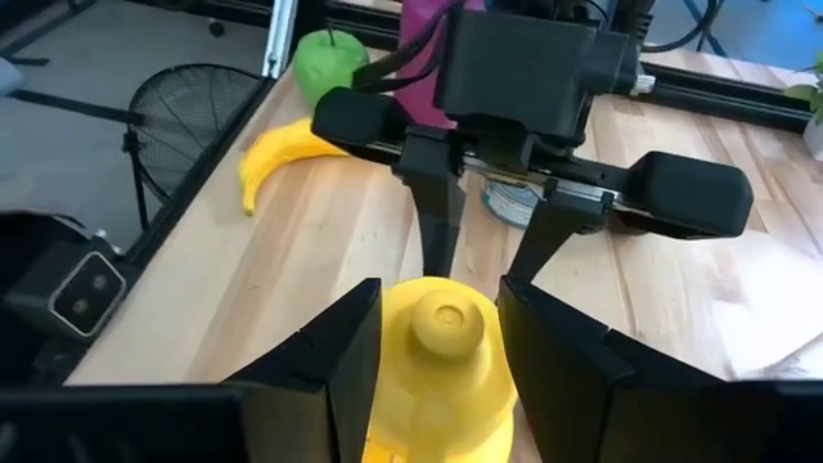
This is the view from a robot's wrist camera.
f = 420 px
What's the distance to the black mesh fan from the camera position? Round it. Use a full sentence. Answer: The camera depth at the black mesh fan is 101 cm.
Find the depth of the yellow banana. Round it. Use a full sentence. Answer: The distance between the camera and the yellow banana comes out to 37 cm.
